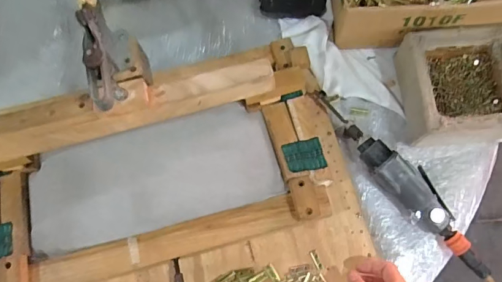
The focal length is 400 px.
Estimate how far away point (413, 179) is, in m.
0.579
